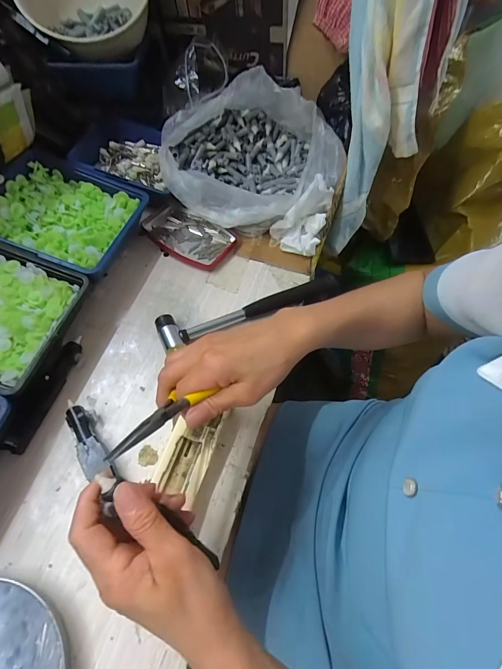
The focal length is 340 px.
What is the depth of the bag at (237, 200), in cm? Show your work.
Edges: (175, 197), (319, 110)
Actual span ≈ 23.5 cm
Span in the image = √((319 - 175)² + (197 - 110)²) = 168 px
Distance from the camera = focal length × actual span / span in the image = 340 × 23.5 / 168 = 47.6 cm
